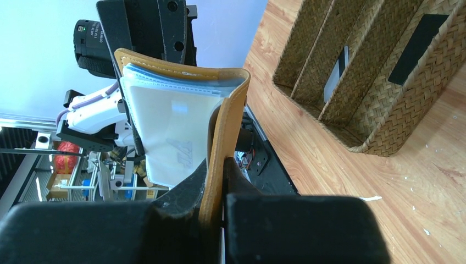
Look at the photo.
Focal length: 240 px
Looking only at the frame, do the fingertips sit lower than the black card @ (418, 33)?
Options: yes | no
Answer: yes
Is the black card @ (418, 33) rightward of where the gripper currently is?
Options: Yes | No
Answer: Yes
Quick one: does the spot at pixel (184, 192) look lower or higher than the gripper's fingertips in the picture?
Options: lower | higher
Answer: lower
